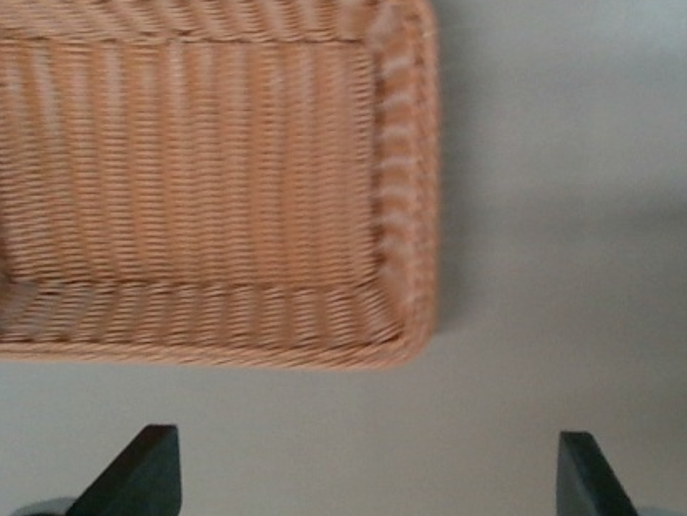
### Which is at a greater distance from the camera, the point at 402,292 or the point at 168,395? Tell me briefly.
The point at 168,395 sits farther back.

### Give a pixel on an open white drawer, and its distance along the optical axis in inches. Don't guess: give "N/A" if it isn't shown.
N/A

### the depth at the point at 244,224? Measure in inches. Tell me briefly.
It's roughly 18.4in from the lens.

